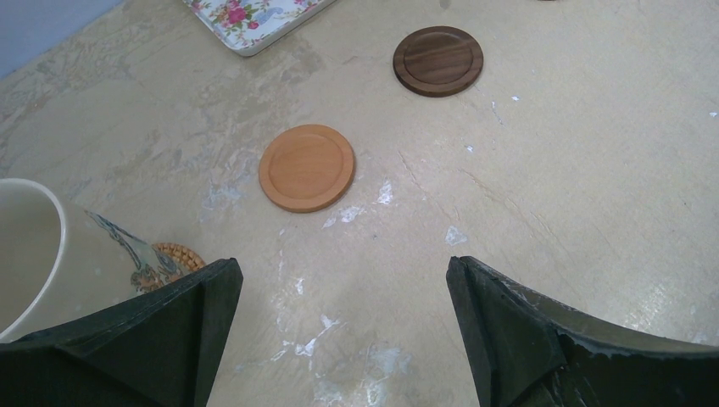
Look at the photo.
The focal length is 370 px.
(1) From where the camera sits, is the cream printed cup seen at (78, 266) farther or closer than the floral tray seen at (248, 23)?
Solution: Closer.
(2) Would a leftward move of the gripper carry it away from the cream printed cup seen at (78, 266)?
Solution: Nope.
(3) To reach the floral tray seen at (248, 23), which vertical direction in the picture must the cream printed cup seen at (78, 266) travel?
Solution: Up.
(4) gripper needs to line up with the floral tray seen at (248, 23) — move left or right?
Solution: Left.
